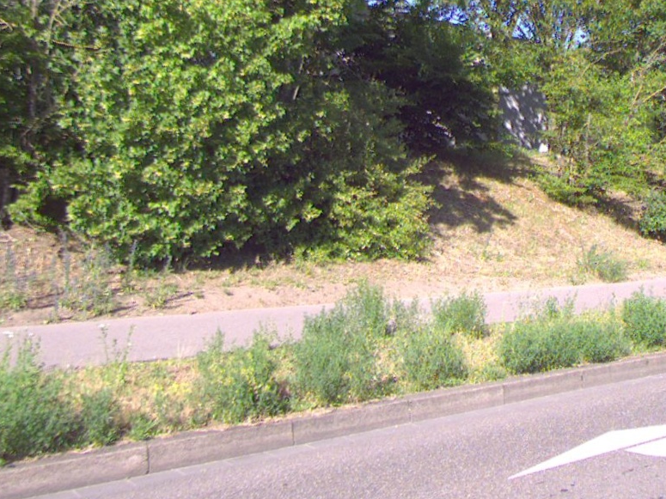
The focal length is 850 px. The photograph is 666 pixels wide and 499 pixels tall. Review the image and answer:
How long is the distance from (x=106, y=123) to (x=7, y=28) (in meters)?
1.52

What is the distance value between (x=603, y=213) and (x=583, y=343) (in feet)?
35.5

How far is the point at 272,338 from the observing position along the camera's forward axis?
8.26 metres

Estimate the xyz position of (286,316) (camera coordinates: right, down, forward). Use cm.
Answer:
(-49, 70, 956)

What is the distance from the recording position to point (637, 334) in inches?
334

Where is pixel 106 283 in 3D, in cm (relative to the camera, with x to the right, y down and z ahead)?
(-247, 35, 976)

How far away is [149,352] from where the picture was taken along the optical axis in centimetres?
758

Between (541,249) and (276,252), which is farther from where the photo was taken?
(541,249)

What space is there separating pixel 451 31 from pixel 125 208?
9.50 m

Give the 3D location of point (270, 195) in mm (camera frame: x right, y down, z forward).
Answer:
(-806, -694, 11388)

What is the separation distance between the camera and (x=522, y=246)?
49.3 ft

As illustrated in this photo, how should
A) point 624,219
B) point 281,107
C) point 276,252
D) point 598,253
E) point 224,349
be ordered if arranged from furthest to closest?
1. point 624,219
2. point 598,253
3. point 276,252
4. point 281,107
5. point 224,349

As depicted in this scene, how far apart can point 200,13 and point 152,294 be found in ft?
10.2

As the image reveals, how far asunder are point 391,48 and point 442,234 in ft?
15.0

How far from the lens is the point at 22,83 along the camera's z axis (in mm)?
11978

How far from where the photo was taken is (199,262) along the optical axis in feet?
37.1

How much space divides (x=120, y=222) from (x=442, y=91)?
8.55 m

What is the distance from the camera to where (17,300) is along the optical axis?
909 cm

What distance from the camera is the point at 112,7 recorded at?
10.8 metres

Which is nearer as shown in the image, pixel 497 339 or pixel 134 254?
pixel 497 339

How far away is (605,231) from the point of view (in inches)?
672

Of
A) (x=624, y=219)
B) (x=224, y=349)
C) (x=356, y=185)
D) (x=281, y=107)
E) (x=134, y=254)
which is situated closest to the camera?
(x=224, y=349)

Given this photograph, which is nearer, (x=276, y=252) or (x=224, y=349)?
(x=224, y=349)
